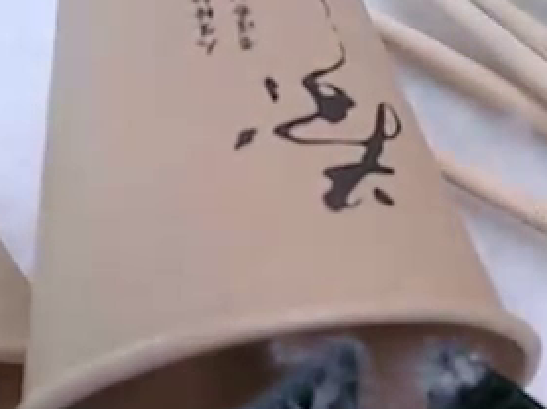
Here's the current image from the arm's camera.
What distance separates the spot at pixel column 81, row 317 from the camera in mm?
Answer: 99 mm.
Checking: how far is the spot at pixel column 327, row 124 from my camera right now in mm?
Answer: Roughly 110 mm from the viewpoint.
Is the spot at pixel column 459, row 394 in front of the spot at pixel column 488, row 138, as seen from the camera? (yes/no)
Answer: yes
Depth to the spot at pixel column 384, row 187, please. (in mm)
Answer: 106 mm from the camera.
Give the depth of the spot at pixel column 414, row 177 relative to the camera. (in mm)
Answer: Its depth is about 111 mm.
